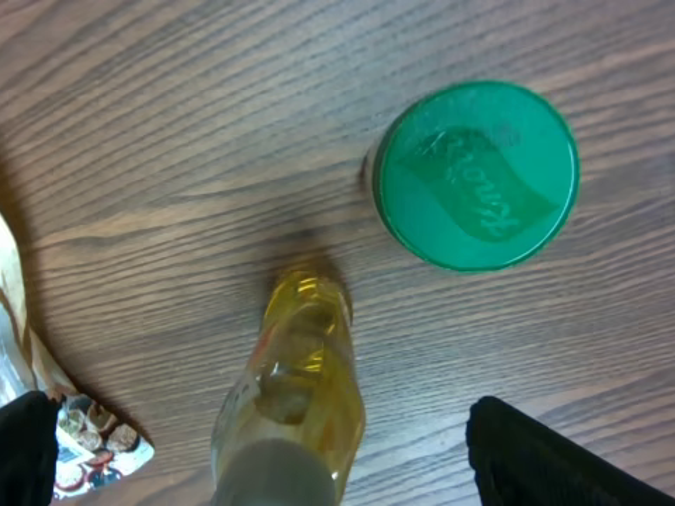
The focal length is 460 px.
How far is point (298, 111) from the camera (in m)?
0.238
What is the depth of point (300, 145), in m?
0.241
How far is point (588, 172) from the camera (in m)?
0.226
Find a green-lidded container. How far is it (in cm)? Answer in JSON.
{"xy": [473, 159], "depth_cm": 15.3}
